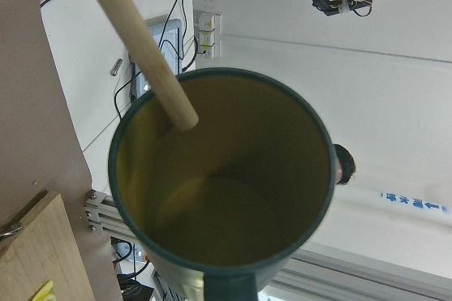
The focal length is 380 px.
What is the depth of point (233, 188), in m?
0.185
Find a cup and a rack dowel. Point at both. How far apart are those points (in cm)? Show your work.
Cup: pixel (217, 208), depth: about 18.1 cm
Rack dowel: pixel (132, 29), depth: about 11.7 cm
Offset in the image plane: about 7.3 cm
Depth offset = 18.1 - 11.7 = 6.4 cm
Distance = sqrt(offset in the image plane^2 + depth offset^2) = sqrt(7.3^2 + 6.4^2) = 9.7 cm
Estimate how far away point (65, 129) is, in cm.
48.8
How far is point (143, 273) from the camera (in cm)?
108.4
